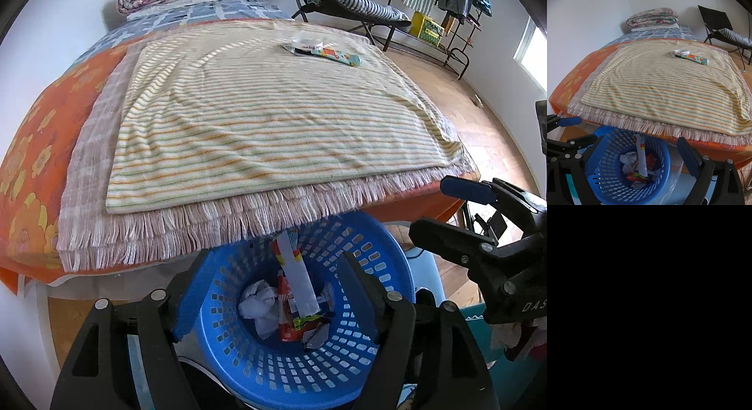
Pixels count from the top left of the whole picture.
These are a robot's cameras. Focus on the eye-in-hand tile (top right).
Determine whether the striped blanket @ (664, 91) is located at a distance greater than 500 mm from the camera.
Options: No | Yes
No
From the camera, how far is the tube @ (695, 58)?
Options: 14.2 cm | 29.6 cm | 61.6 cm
29.6 cm
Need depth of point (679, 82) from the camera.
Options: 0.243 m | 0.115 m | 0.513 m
0.243 m
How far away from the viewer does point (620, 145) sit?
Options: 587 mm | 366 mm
366 mm
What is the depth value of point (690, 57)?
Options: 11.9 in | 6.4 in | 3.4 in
11.9 in
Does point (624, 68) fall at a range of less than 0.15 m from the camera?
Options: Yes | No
No
